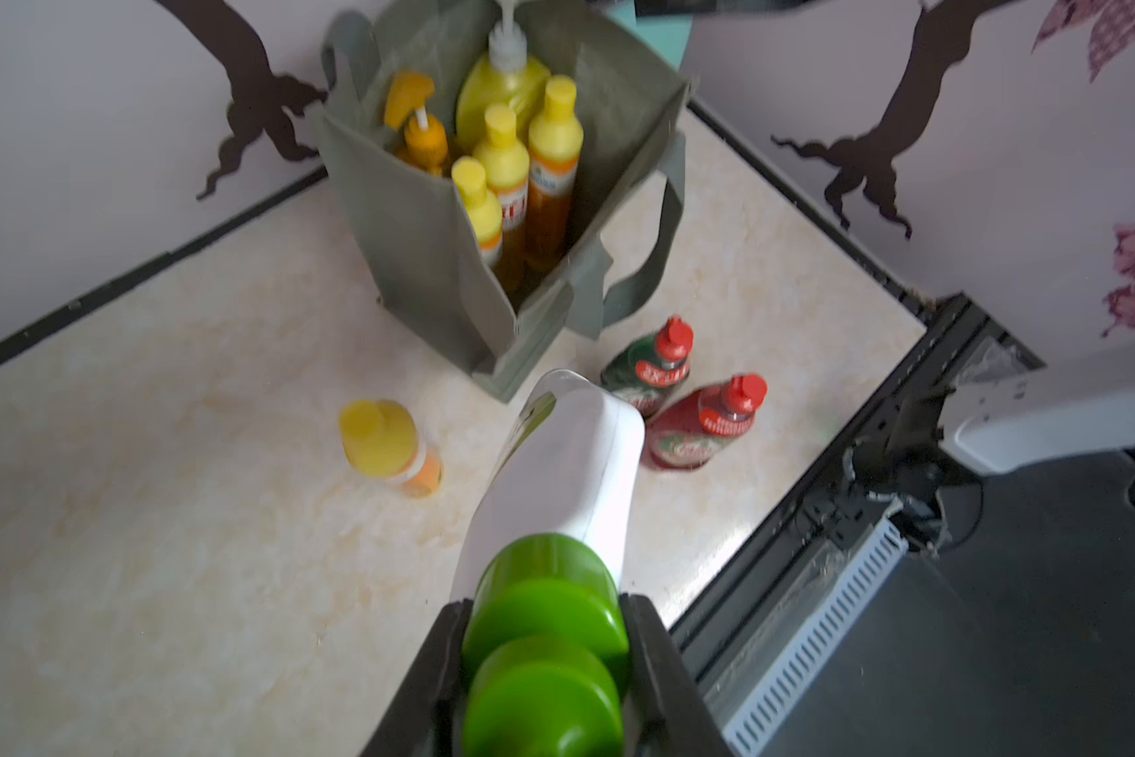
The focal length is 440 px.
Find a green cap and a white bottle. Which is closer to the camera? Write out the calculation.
Green cap: at (543, 733), depth ≈ 6.4 cm
White bottle: at (574, 486), depth ≈ 11.5 cm
Comparison: 6.4 < 11.5
Answer: green cap
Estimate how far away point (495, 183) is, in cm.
40.5
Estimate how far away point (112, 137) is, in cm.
47.8
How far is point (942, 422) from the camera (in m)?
0.41
